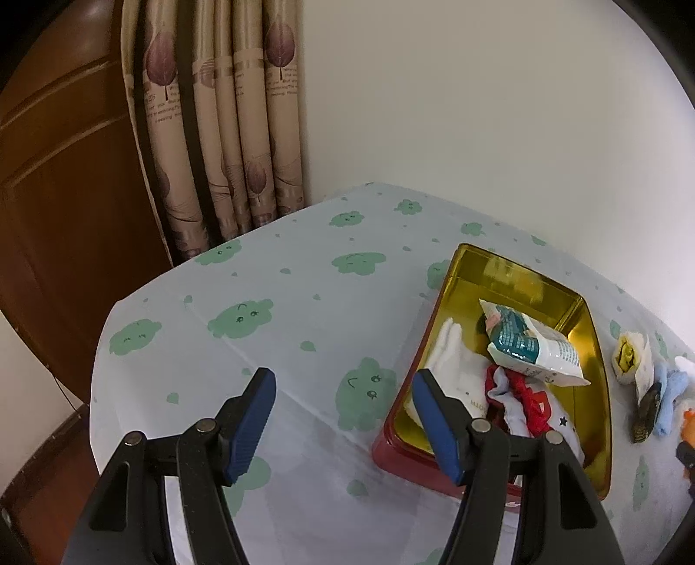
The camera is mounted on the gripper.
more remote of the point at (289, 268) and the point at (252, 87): point at (252, 87)
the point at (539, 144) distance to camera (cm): 30.8
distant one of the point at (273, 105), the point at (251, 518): point at (273, 105)
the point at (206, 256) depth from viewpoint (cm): 31.4
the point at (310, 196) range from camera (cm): 75.8
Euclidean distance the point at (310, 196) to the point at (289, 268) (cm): 53.1
